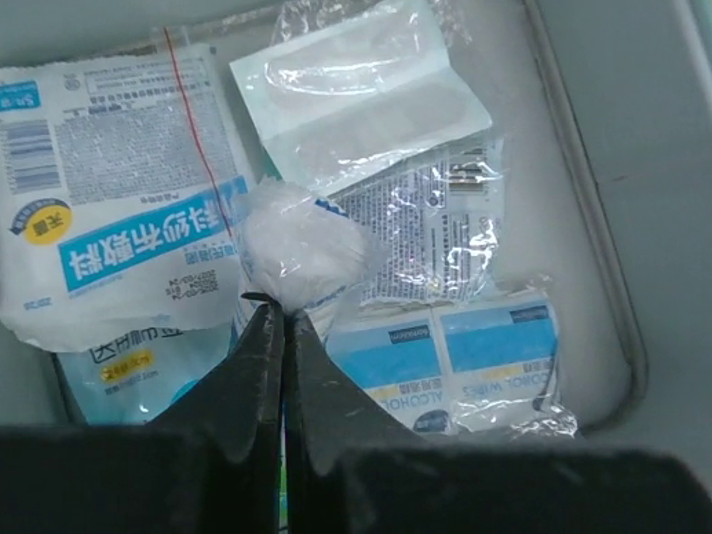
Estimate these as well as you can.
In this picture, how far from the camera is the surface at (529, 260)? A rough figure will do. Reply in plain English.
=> The depth at the surface at (529, 260) is 265 millimeters.
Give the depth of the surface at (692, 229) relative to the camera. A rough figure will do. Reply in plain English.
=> From the lens, the surface at (692, 229) is about 221 millimeters away.
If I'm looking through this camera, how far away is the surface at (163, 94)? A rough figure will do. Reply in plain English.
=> The surface at (163, 94) sits 220 millimeters from the camera.
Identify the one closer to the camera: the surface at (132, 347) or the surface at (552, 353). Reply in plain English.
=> Of the surface at (132, 347) and the surface at (552, 353), the one in front from the camera's view is the surface at (132, 347).
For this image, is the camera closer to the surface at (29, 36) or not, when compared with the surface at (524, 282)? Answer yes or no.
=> yes
